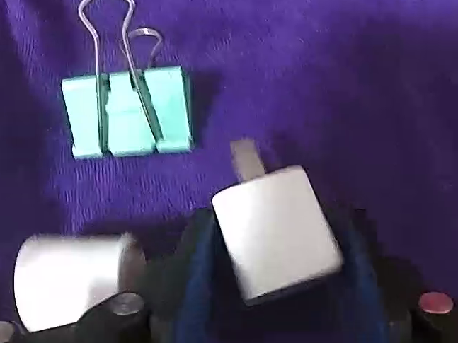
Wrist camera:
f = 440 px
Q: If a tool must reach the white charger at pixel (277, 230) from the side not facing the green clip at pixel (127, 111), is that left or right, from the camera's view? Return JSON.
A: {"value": "right"}
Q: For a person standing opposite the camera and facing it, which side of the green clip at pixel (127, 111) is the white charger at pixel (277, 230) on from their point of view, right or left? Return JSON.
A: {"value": "left"}
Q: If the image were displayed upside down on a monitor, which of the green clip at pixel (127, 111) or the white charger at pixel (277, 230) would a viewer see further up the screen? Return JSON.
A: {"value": "the white charger"}
